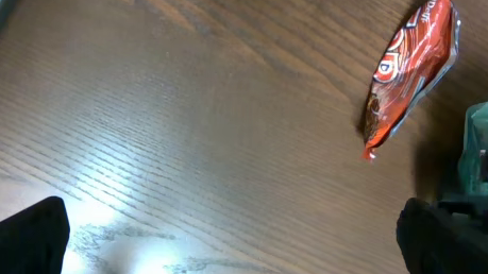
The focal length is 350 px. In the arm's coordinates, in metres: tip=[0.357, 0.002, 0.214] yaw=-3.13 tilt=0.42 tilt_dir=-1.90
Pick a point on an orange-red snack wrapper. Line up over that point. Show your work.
Orange-red snack wrapper: at (419, 56)
Going straight down, the gripper lands at: (193, 116)
Gap right in the picture ~ 0.203 m
Gap up in the picture ~ 0.058 m
Picture right, in the arm's axes = (cos(yaw), sin(yaw)) = (cos(-3.13), sin(-3.13)) = (-1.000, -0.012)
Picture up, in the arm's axes = (-sin(yaw), cos(yaw)) = (0.012, -1.000)
Move = gap right * picture right + gap up * picture up = 0.203 * (-1.000, -0.012) + 0.058 * (0.012, -1.000) = (-0.202, -0.060) m
Goal = tip + move = (0.357, 0.002) + (-0.202, -0.060) = (0.155, -0.058) m
Length of the move = sqrt((-0.202)**2 + (-0.060)**2) = 0.211 m
Lined up before moving (within 0.02 m)? 0.211 >= 0.02, so no
